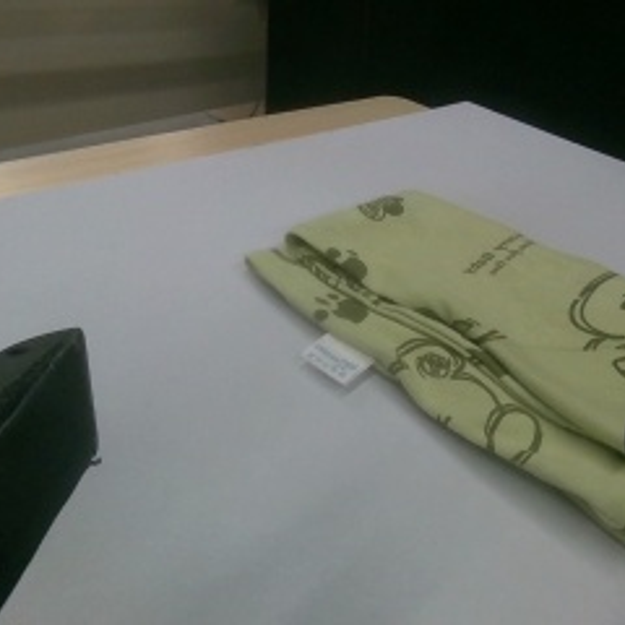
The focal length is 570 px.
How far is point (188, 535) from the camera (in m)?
0.18
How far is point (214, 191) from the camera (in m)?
0.37
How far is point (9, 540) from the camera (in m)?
0.07
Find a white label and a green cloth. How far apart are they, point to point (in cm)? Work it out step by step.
White label: at (332, 358), depth: about 24.9 cm
Green cloth: at (490, 319), depth: about 25.5 cm
Offset in the image plane: about 7.4 cm
Depth offset = 25.5 - 24.9 = 0.6 cm
Total distance = sqrt(offset in the image plane^2 + depth offset^2) = sqrt(7.4^2 + 0.6^2) = 7.4 cm
